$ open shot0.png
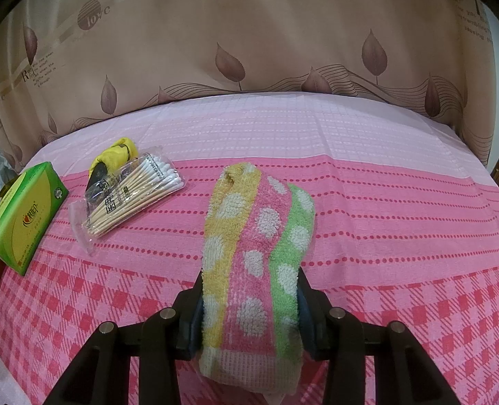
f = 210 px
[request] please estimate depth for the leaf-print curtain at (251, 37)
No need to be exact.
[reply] 26 cm
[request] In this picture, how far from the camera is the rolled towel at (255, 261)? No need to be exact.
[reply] 9 cm
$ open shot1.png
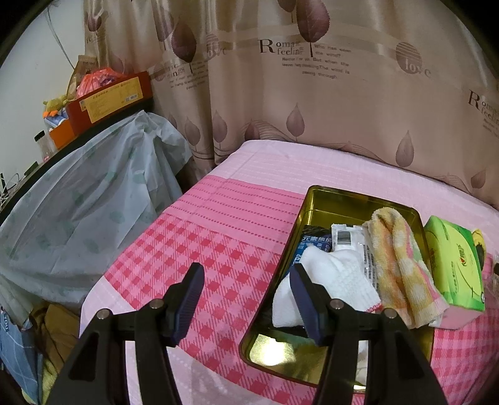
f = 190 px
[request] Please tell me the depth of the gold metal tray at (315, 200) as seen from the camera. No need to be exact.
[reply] 27 cm
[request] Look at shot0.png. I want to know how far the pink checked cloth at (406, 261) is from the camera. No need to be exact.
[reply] 12 cm
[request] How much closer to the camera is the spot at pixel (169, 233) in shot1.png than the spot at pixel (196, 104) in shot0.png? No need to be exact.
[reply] 5 cm
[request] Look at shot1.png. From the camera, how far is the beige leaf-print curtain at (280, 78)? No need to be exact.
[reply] 38 cm
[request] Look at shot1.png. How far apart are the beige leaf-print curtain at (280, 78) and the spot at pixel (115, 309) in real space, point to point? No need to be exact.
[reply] 57 cm
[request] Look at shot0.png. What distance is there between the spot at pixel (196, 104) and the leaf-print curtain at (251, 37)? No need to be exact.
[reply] 15 cm
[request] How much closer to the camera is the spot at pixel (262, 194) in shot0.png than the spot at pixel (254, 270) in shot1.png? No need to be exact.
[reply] 12 cm
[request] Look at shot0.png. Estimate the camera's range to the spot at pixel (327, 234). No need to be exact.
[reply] 14 cm
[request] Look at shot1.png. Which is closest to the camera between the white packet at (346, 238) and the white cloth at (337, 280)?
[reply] The white cloth
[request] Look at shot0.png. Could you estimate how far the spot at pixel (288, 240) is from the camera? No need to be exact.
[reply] 11 cm
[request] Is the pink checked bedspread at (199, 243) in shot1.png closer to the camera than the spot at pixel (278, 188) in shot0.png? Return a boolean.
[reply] False
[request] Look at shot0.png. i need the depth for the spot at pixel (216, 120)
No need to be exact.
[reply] 28 cm
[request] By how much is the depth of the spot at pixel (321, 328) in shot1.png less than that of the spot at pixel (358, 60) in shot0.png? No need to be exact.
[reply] 22 cm
